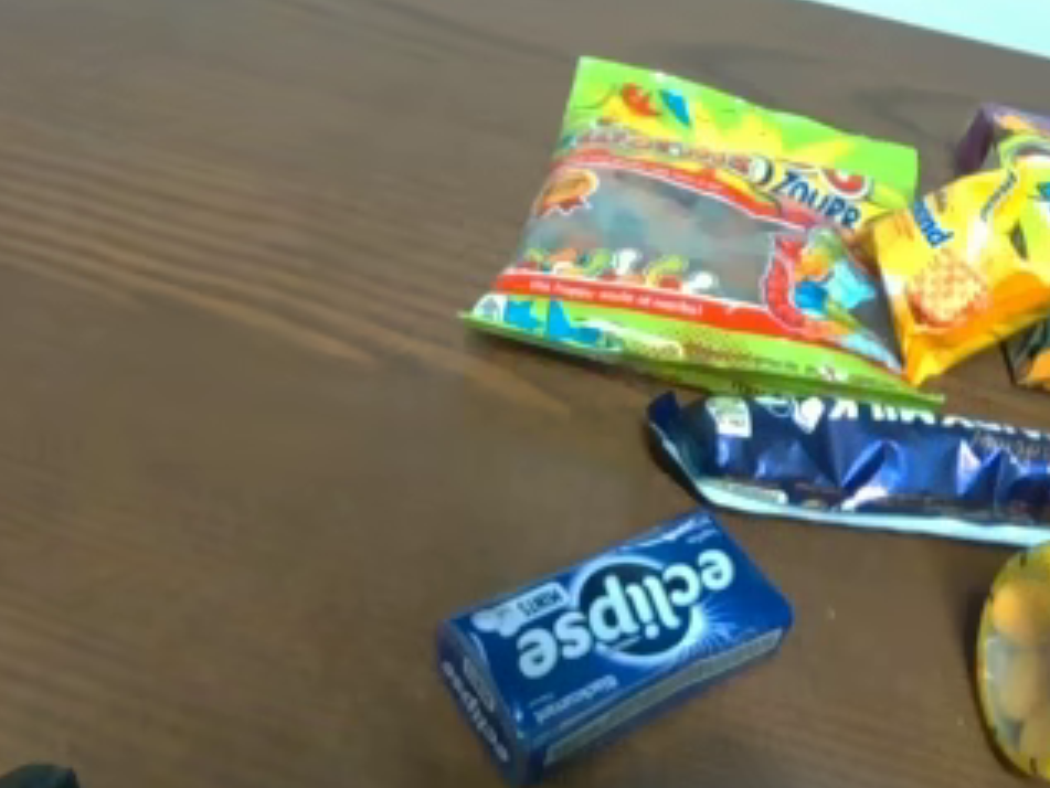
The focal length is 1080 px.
What is the length of the blue packet located at x=617, y=634 at its widest or tallest, whichever is longer?
1. 2.4 cm
2. 5.3 cm
3. 3.6 cm
4. 7.8 cm
Answer:
4
What's the blue packet located at x=617, y=634's width?
1. 3.9 cm
2. 7.8 cm
Answer:
1
